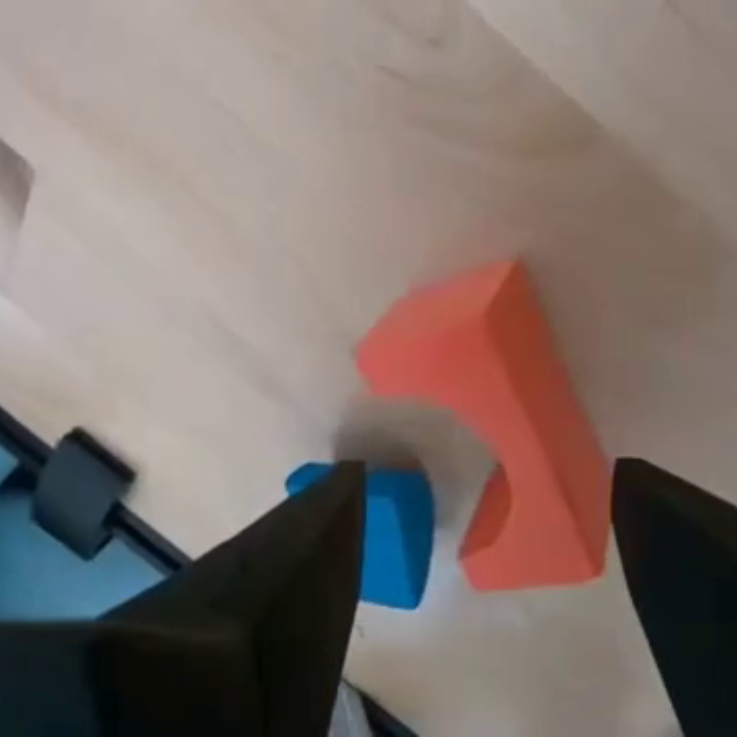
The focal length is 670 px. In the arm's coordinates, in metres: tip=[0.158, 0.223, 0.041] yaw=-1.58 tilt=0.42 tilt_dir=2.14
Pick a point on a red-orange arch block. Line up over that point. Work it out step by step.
Red-orange arch block: pixel (504, 410)
Spot straight below the gripper: (513, 423)
Error right in the image ≈ -0.001 m
Error up in the image ≈ 0.003 m
Image right, in the arm's axes = (cos(yaw), sin(yaw)) = (cos(-1.58), sin(-1.58)) = (-0.009, -1.000)
Image up, in the arm's axes = (-sin(yaw), cos(yaw)) = (1.000, -0.009)
Move = error right × image right + error up × image up = -0.001 × (-0.009, -1.000) + 0.003 × (1.000, -0.009) = (0.003, 0.001) m
Target = tip + move = (0.158, 0.223) + (0.003, 0.001) = (0.161, 0.224) m
Length of the move = √(0.003² + 0.001²) = 0.003 m
Lined up before moving (within 0.02 m)? 0.003 < 0.02, so yes
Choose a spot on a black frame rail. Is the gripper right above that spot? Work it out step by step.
Black frame rail: pixel (74, 482)
Spot straight below the gripper: (513, 423)
Error right in the image ≈ -0.144 m
Error up in the image ≈ -0.074 m
Image right, in the arm's axes = (cos(yaw), sin(yaw)) = (cos(-1.58), sin(-1.58)) = (-0.009, -1.000)
Image up, in the arm's axes = (-sin(yaw), cos(yaw)) = (1.000, -0.009)
Move = error right × image right + error up × image up = -0.144 × (-0.009, -1.000) + (-0.074) × (1.000, -0.009) = (-0.073, 0.145) m
Target = tip + move = (0.158, 0.223) + (-0.073, 0.145) = (0.085, 0.368) m
Length of the move = √((-0.073)² + 0.145²) = 0.162 m
Lined up (within 0.02 m)? 0.162 ≥ 0.02, so no
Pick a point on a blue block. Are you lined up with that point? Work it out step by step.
Blue block: pixel (389, 537)
Spot straight below the gripper: (513, 423)
Error right in the image ≈ -0.028 m
Error up in the image ≈ -0.046 m
Image right, in the arm's axes = (cos(yaw), sin(yaw)) = (cos(-1.58), sin(-1.58)) = (-0.009, -1.000)
Image up, in the arm's axes = (-sin(yaw), cos(yaw)) = (1.000, -0.009)
Move = error right × image right + error up × image up = -0.028 × (-0.009, -1.000) + (-0.046) × (1.000, -0.009) = (-0.046, 0.028) m
Target = tip + move = (0.158, 0.223) + (-0.046, 0.028) = (0.112, 0.251) m
Length of the move = √((-0.046)² + 0.028²) = 0.054 m
Lined up (within 0.02 m)? 0.054 ≥ 0.02, so no
